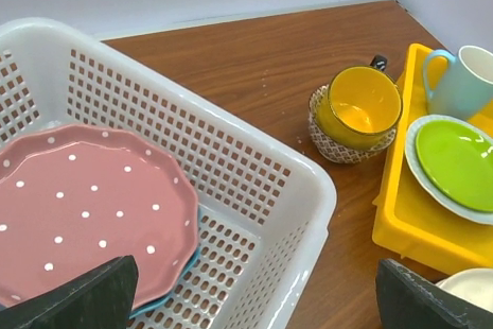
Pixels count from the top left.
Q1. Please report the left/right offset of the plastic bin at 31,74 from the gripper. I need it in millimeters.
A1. Around 234mm left.

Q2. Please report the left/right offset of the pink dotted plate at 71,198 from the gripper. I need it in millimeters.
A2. Around 178mm left.

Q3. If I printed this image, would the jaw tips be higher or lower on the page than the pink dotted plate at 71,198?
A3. The jaw tips are lower in the image.

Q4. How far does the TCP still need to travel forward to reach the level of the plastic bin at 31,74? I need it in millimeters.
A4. It's 284mm.

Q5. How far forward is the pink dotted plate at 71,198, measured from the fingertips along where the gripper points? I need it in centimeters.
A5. Still 17.1cm.

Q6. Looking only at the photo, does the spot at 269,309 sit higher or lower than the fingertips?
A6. In the photo, the spot at 269,309 appears lower than the fingertips.

